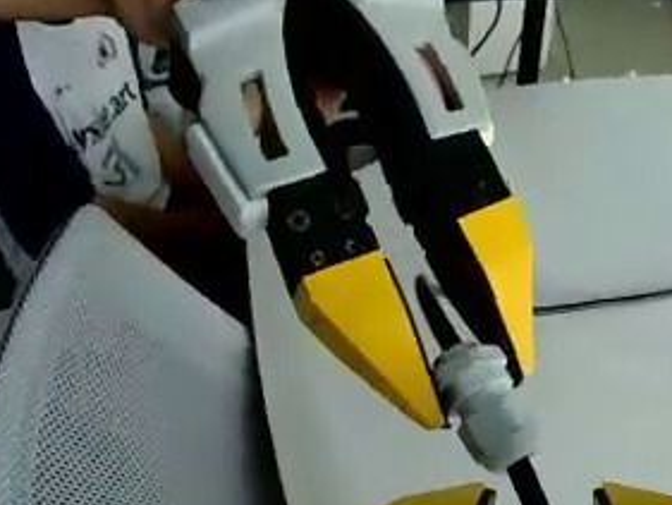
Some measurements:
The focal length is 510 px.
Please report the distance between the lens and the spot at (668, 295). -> about 35 centimetres
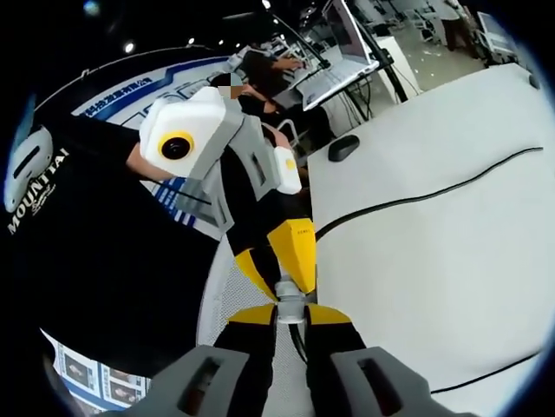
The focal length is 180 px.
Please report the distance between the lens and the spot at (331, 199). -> about 40 centimetres
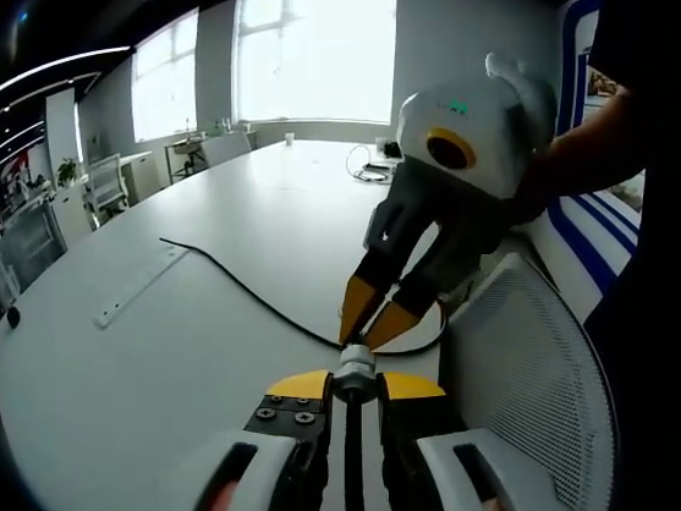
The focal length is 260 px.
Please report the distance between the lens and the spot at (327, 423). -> about 7 centimetres
